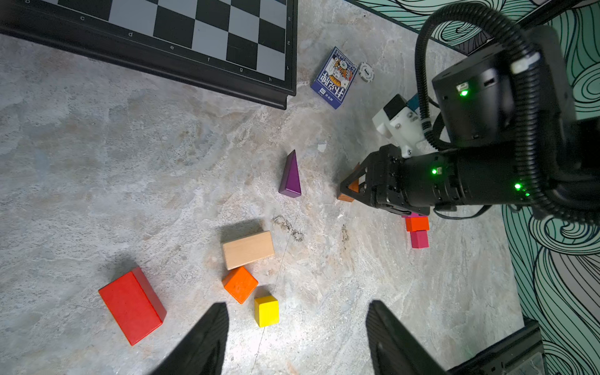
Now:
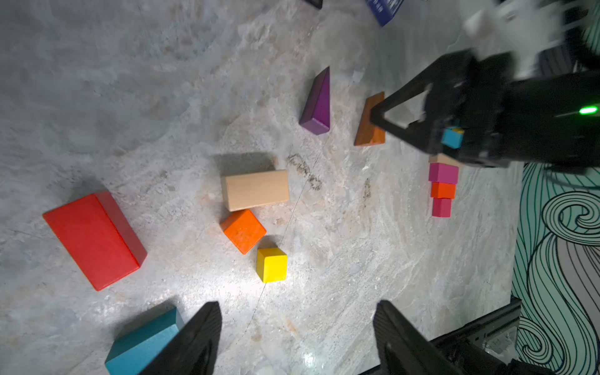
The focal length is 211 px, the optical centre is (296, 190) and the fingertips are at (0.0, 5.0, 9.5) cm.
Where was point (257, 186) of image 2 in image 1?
[247, 247]
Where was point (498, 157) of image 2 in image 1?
[407, 204]
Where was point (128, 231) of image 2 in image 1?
[153, 295]
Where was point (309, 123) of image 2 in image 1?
[285, 192]
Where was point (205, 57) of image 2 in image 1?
[205, 159]
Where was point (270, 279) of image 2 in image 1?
[265, 323]
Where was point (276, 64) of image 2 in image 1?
[256, 153]
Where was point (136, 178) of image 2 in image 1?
[158, 254]
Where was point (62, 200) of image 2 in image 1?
[108, 278]
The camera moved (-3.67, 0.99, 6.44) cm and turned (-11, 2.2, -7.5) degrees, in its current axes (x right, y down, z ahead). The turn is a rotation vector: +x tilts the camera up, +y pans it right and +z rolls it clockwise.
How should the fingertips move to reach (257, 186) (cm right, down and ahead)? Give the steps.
Match in image 1: (247, 247)
Lens distortion: small
With the camera's turn undone = (247, 247) rotated by (11, -2.2, 7.5) degrees = (236, 198)
Disparity in x = 236 − 257 = -21 px
Pixels from centre = 236 − 296 = -60 px
Depth = (focal length × move right − pixels from centre × move ahead) ÷ disparity = (211 × (-3.67) − (-60) × 6.44) ÷ (-21) = (-774.37 − (-386.4)) ÷ (-21) = -387.97 ÷ (-21) = 18.5 cm
Right of the camera = (x − centre x) × depth ÷ focal length = (257 − 296) × 18.5 ÷ 211 = -3.4 cm
Down from the camera = (y − centre y) × depth ÷ focal length = (186 − 190) × 18.5 ÷ 211 = -0.4 cm
From the fingertips = (right, down, depth) − fingertips = (-3.4, -0.4, 18.5) − (0.0, 5.0, 9.5) = (-3.4, -5.4, 9.0) cm
Would closing now pinch that exact spot? no
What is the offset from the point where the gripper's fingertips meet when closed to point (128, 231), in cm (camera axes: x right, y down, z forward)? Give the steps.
Match in image 1: (153, 295)
Lens distortion: small
With the camera's turn undone = (153, 295) rotated by (11, -2.2, 7.5) degrees = (141, 232)
Disparity in x = 141 − 128 = 13 px
Pixels from centre = 141 − 296 = -155 px
Depth = (focal length × move right − pixels from centre × move ahead) ÷ disparity = (211 × (-3.67) − (-155) × 6.44) ÷ 13 = (-774.37 − (-998.2)) ÷ 13 = 223.83 ÷ 13 = 17.2 cm
Right of the camera ≈ -13.7 cm
Down from the camera ≈ 3.1 cm
From the fingertips = (right, down, depth) − fingertips = (-13.7, 3.1, 17.2) − (0.0, 5.0, 9.5) = (-13.7, -1.9, 7.7) cm
Would closing now pinch that exact spot? no
